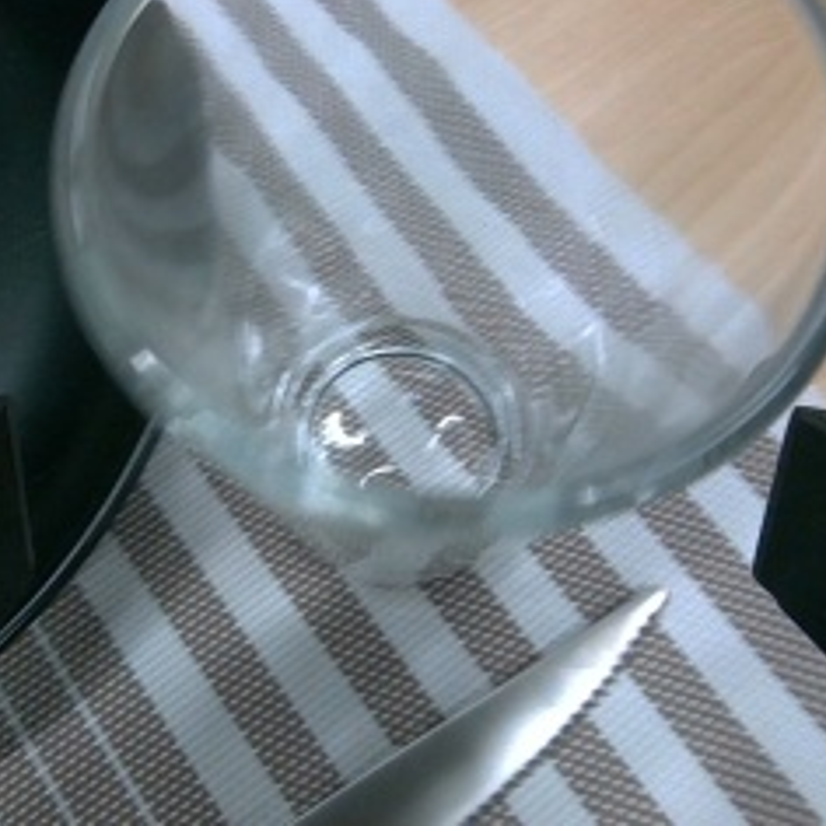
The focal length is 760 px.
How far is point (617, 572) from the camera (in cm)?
15.5
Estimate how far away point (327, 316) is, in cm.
16.9
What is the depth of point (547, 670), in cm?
14.6
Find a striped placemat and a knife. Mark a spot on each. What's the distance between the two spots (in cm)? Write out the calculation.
Striped placemat: at (222, 677), depth ≈ 15.3 cm
Knife: at (453, 768), depth ≈ 14.3 cm
Gap in the image plane ≈ 4.7 cm
Depth gap = 15.3 - 14.3 = 1.0 cm
Straight-line distance = √(gap in the image plane² + depth gap²) = √(4.7² + 1.0²) = 4.8 cm
